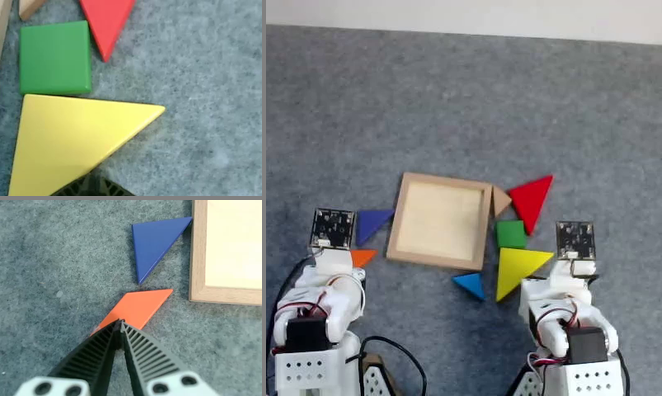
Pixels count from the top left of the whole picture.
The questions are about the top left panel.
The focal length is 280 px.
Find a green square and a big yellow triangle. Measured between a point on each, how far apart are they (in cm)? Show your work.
Green square: at (55, 57), depth ~ 13.9 cm
Big yellow triangle: at (69, 145), depth ~ 12.9 cm
Offset across the image ~ 4.4 cm
Depth offset = 13.9 - 12.9 = 1.0 cm
Total distance = sqrt(offset across the image**2 + depth offset**2) = sqrt(4.4**2 + 1.0**2) = 4.5 cm
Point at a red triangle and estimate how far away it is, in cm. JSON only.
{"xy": [106, 8], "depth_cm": 14.1}
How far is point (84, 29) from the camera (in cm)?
14.0
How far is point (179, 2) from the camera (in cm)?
14.7
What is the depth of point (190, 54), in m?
0.142
